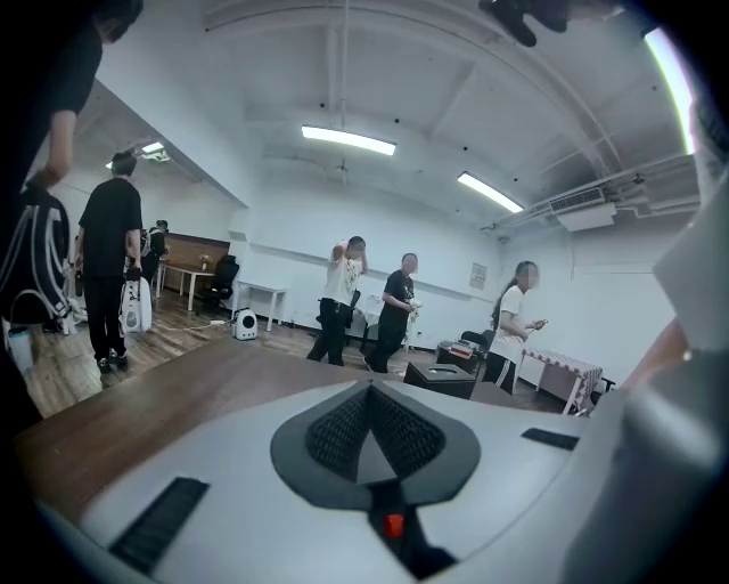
what depth is the point at (281, 197) at
Use m. Leave out the unit. 3.3
From where this photo was taken, how far away is the point at (486, 309) (m)? Leave out the unit. 4.1
How much distance separates the camera from the point at (245, 280) (m)? Leave out the unit. 3.3
The point at (340, 208) from the point at (245, 280), distance (m)? Leave out the unit. 2.6
How far away from the viewer does the point at (324, 172) sit (m)? Leave out the unit. 3.2
Please compute the straight-line distance between the point at (281, 197) and the point at (486, 309). Use m. Leave out the unit. 5.7
Estimate depth: the point at (340, 208). Use m. Leave out the unit. 3.5
